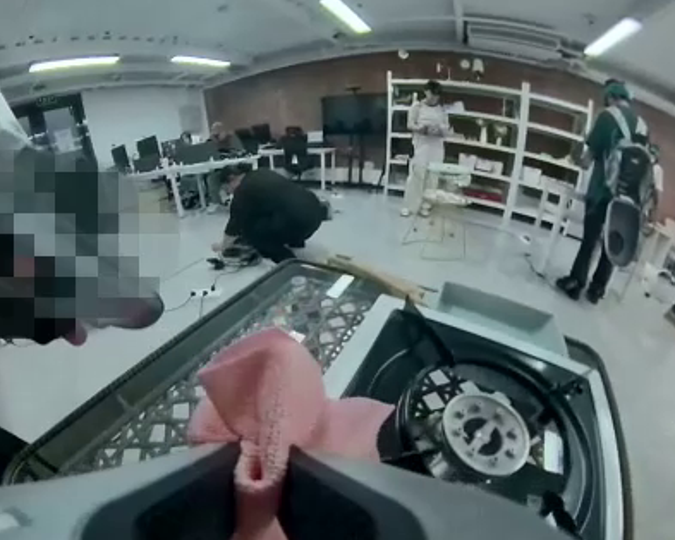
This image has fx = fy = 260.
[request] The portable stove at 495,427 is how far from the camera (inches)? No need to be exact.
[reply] around 7 in
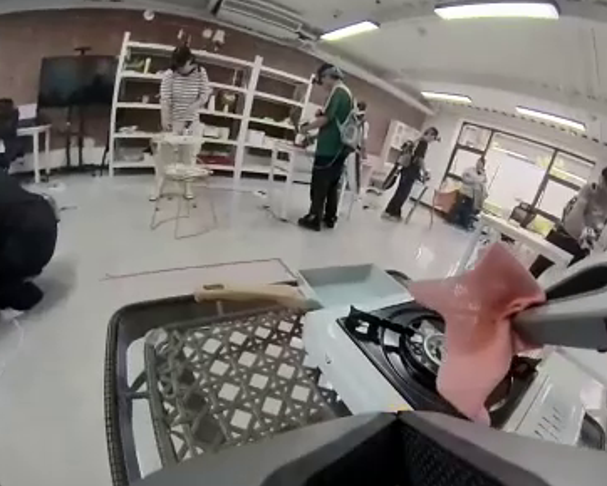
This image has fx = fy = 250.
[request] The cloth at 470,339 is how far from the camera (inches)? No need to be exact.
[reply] around 6 in
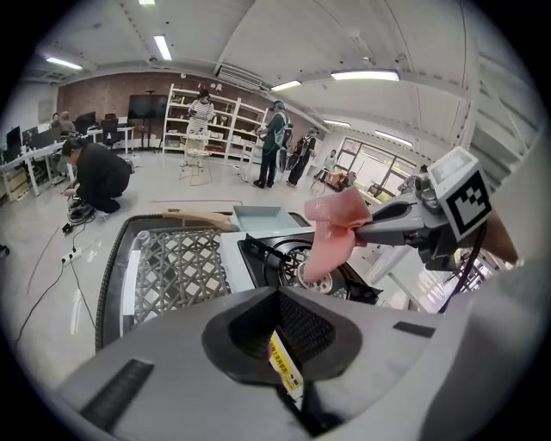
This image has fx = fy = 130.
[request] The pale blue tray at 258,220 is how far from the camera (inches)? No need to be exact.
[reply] around 18 in
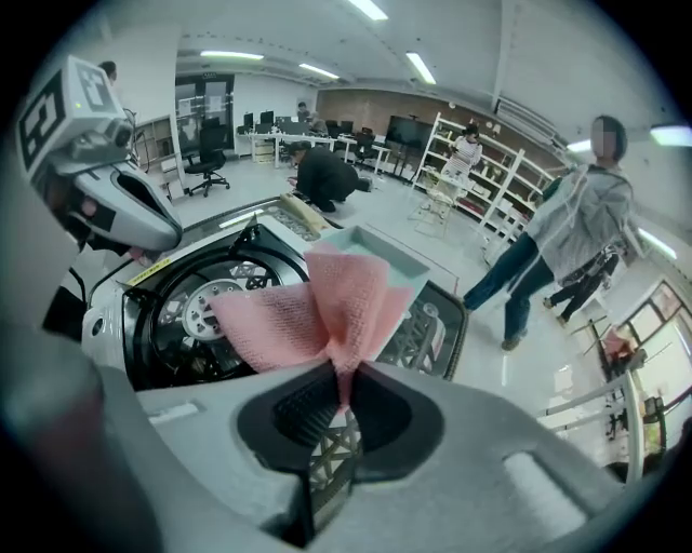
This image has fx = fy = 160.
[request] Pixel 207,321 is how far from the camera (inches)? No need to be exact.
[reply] around 5 in
